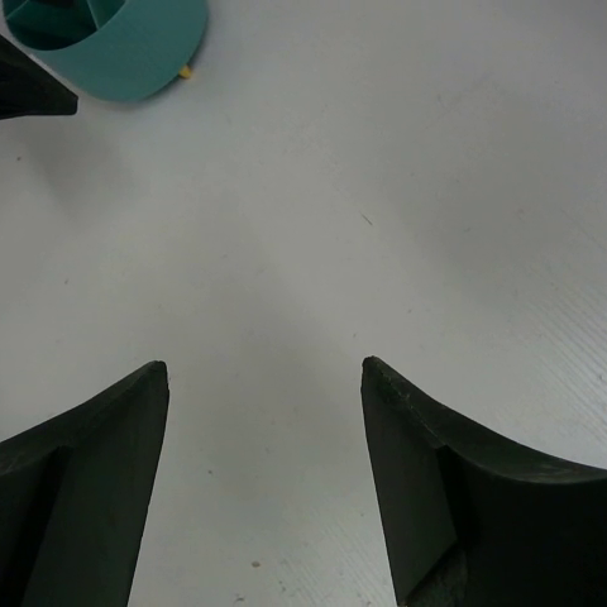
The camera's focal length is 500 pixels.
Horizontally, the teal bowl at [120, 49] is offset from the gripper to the left.
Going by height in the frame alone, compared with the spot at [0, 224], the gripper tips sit lower.
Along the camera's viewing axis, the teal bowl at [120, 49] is 0.370 m out.
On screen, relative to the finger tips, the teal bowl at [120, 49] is higher.
